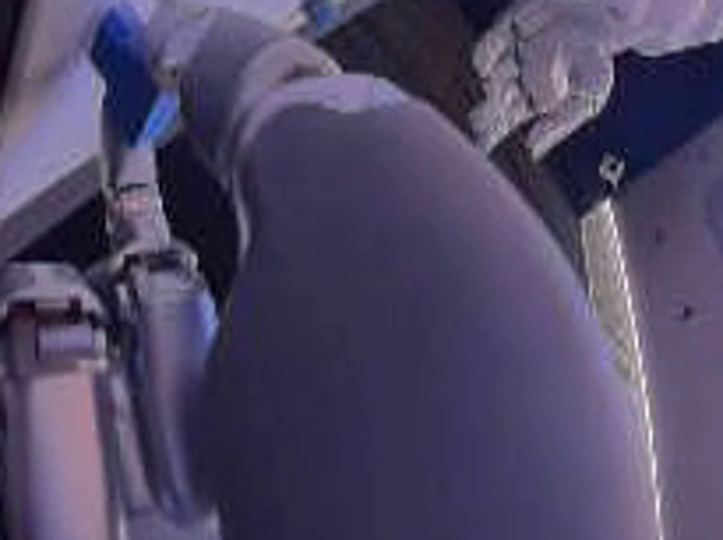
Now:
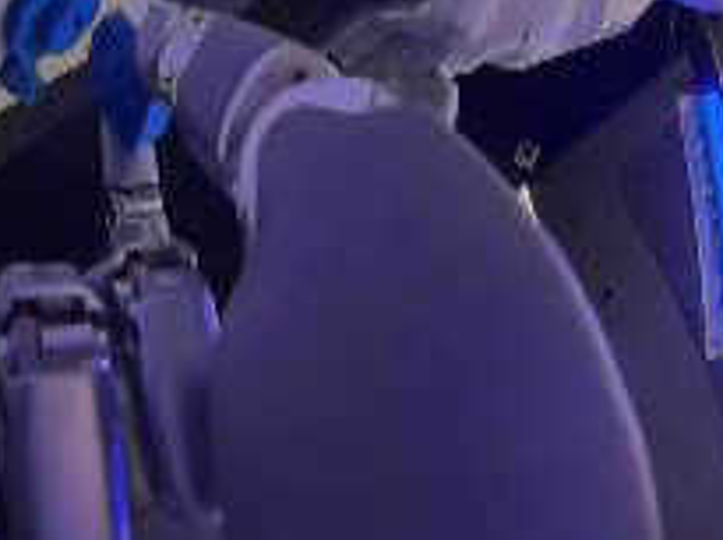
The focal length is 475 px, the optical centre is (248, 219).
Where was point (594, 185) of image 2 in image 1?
[679, 198]
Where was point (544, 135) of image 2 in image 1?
[632, 151]
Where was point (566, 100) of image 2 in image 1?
[654, 111]
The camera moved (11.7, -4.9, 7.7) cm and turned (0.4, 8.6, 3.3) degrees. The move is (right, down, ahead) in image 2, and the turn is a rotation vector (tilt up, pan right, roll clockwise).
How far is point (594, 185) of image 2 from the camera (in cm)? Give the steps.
Same point in image 1: (679, 198)
Lens distortion: too large to triangulate
Depth by eye ≈ 205.3 cm
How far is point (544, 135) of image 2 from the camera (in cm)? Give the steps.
Same point in image 1: (632, 151)
Lens distortion: too large to triangulate
Depth by eye ≈ 236.5 cm
